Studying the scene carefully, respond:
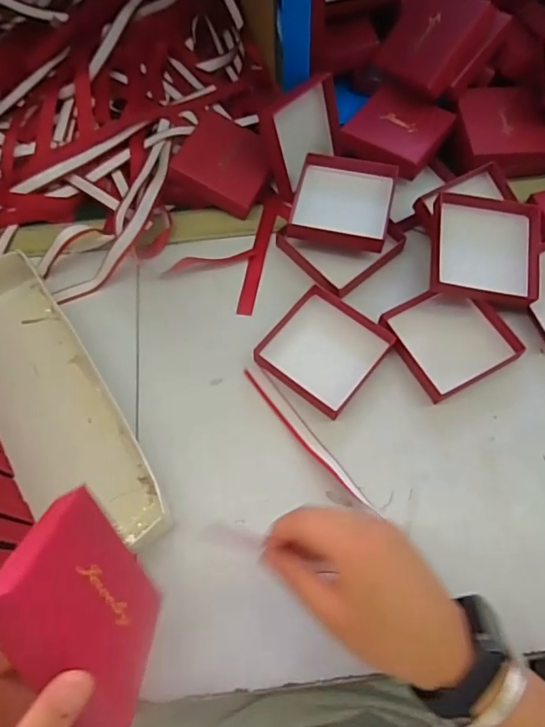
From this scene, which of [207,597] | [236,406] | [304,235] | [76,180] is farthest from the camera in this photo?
[76,180]

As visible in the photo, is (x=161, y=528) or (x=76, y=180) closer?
(x=161, y=528)

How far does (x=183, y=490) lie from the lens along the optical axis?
39.7 cm

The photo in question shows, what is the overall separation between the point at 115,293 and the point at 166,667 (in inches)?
12.70

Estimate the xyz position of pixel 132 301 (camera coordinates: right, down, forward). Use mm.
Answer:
(-137, -60, 479)

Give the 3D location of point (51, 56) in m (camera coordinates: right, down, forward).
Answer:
(-0.258, -0.357, 0.572)

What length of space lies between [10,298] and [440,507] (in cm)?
43.6

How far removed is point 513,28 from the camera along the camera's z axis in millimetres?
517

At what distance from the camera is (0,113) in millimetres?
516

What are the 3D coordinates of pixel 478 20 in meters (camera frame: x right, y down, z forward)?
(0.199, -0.332, 0.476)

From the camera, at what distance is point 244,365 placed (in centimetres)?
44.4

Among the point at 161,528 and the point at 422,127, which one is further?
the point at 422,127

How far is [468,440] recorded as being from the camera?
415 millimetres

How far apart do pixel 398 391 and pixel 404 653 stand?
21.9cm

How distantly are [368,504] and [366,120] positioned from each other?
0.392 m

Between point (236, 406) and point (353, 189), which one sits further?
point (353, 189)

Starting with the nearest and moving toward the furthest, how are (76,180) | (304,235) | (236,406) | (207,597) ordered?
(207,597)
(236,406)
(304,235)
(76,180)

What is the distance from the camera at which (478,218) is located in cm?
47.9

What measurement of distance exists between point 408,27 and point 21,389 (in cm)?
53.3

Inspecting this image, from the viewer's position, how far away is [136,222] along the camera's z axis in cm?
46.4

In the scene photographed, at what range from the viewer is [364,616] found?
0.265 meters

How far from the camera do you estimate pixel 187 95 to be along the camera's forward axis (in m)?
0.564

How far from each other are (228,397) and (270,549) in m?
0.163
